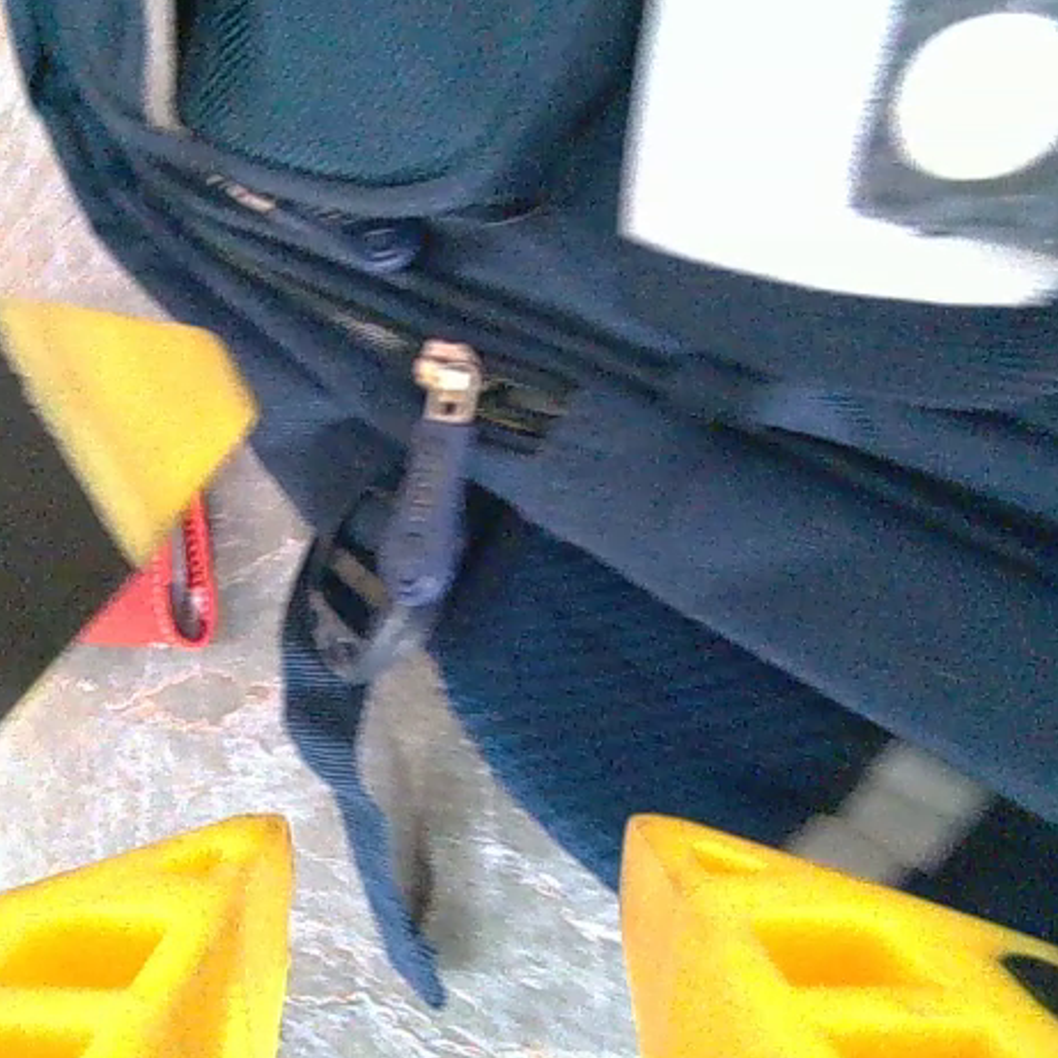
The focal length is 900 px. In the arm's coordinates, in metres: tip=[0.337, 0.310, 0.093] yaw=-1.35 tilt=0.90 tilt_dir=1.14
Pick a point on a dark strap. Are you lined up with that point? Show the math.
Dark strap: at (345, 735)
Spot straight below the gripper: (691, 779)
Gap right in the image: about -0.080 m
Gap up in the image: about -0.005 m, ignoring height (the point only appears above the landing spot because of the viewpoint)
Image right, in the arm's axes = (cos(yaw), sin(yaw)) = (cos(-1.35), sin(-1.35)) = (0.219, -0.976)
Image up, in the arm's axes = (-sin(yaw), cos(yaw)) = (0.976, 0.219)
Move = gap right * image right + gap up * image up = -0.080 * (0.219, -0.976) + (-0.005) * (0.976, 0.219) = (-0.022, 0.077) m
New position = tip + move = (0.337, 0.310) + (-0.022, 0.077) = (0.315, 0.387) m
Length of the move = sqrt((-0.022)^2 + 0.077^2) = 0.080 m
Lined up (within 0.02 m)? 0.080 >= 0.02, so no
